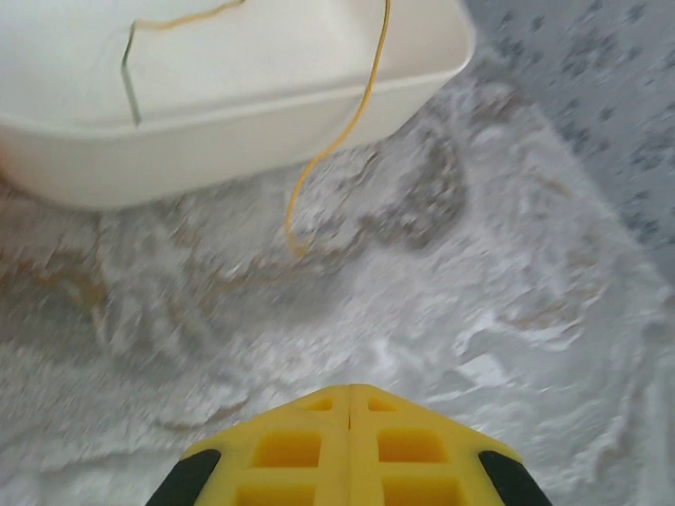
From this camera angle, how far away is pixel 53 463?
0.511ft

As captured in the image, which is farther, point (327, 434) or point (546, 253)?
point (546, 253)

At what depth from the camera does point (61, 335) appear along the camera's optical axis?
6.75 inches

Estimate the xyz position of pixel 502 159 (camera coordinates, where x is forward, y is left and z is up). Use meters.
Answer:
(0.332, -0.129, 0.076)

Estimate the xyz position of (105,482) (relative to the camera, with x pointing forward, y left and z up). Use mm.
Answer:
(160, 93, -89)

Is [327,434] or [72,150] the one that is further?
[72,150]

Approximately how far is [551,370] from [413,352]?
0.347 feet

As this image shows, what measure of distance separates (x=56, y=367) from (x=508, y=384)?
0.239m

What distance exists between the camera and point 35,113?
7.70 inches

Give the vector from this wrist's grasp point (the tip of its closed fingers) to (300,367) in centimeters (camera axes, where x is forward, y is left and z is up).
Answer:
(11.4, 2.3, -2.2)

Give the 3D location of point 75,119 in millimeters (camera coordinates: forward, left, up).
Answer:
(203, 132, 66)

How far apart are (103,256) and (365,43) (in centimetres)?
23.1

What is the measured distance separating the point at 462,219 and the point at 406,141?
0.068 m

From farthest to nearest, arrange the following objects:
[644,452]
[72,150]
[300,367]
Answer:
[644,452] > [300,367] > [72,150]

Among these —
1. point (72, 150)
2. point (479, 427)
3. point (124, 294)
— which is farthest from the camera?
point (479, 427)

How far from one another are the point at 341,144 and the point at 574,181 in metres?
0.233

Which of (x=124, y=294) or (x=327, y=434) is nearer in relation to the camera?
(x=327, y=434)

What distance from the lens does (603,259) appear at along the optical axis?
33.8 cm

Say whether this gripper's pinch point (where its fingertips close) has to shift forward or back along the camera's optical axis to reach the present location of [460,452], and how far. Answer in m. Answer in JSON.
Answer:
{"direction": "back", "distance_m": 0.030}

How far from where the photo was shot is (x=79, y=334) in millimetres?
174

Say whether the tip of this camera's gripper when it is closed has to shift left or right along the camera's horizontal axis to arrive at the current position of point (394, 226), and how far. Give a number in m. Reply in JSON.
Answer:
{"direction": "right", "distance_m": 0.032}

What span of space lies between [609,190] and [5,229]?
501mm

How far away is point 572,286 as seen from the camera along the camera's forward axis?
1.018ft

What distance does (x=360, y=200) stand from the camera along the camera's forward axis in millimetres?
260

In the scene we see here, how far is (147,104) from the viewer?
0.727 ft

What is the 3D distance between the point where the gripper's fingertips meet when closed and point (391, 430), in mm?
24

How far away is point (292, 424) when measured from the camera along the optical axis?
72 millimetres
